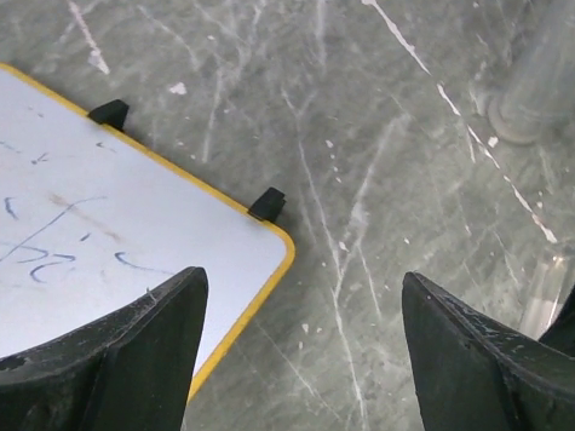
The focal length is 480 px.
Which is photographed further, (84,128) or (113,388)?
(84,128)

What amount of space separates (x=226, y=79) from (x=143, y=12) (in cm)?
10.1

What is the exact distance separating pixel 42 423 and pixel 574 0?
0.268 metres

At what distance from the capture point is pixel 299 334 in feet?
1.154

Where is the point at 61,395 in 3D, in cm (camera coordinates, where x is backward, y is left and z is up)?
(-6.6, 3.1, -2.5)

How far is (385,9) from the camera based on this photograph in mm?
399

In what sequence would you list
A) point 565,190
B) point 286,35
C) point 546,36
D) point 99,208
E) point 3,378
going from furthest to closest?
point 286,35
point 565,190
point 99,208
point 546,36
point 3,378

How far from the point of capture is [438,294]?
0.116 metres

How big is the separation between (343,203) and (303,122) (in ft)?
0.245

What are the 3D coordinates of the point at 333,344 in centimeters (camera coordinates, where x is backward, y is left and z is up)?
(-34.8, -3.4, -9.5)

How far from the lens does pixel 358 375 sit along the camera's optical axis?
1.121 ft

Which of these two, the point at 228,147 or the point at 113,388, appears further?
the point at 228,147

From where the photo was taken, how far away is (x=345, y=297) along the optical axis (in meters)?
0.354

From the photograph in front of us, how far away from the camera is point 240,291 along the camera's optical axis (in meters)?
0.302

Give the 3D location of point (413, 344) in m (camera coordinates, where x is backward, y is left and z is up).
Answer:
(-0.129, -0.035, -0.036)

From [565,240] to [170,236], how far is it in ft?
0.948

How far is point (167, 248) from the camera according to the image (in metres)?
0.312

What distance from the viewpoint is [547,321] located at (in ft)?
1.102

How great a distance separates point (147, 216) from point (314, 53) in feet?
0.634

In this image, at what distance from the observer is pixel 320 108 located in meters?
0.386

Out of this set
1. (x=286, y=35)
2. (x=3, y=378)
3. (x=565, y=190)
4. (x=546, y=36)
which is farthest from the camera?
(x=286, y=35)

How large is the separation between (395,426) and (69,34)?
0.420 metres
